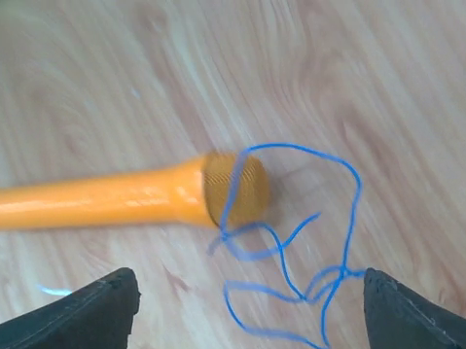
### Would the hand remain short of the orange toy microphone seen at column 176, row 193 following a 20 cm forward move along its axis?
No

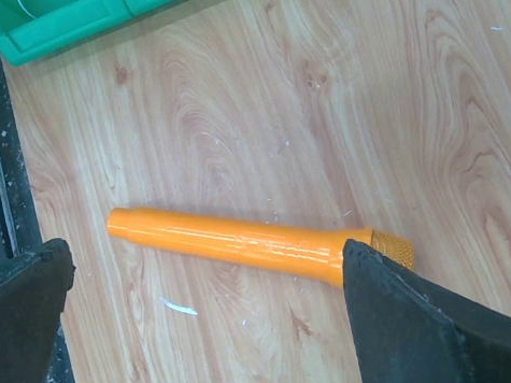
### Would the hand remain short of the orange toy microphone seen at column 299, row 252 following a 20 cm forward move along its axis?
No

